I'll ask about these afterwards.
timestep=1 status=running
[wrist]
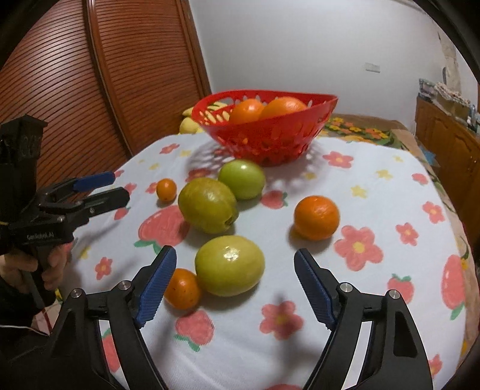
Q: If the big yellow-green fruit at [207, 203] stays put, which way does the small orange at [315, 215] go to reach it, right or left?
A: left
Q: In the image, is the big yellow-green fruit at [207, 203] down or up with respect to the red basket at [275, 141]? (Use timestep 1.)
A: down
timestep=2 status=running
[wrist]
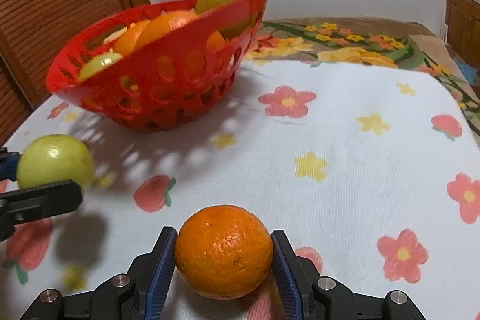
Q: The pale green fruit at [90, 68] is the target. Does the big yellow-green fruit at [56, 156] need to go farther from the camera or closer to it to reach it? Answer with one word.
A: farther
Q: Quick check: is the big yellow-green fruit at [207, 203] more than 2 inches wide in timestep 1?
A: yep
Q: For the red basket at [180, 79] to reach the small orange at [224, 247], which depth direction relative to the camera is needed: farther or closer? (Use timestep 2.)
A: closer
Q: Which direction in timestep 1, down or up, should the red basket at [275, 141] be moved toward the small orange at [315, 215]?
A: down
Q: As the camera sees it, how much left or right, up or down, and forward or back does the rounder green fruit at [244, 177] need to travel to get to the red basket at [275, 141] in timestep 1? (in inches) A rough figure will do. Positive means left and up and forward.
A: -2, +2, +1
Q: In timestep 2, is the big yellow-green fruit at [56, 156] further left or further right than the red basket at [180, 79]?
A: left
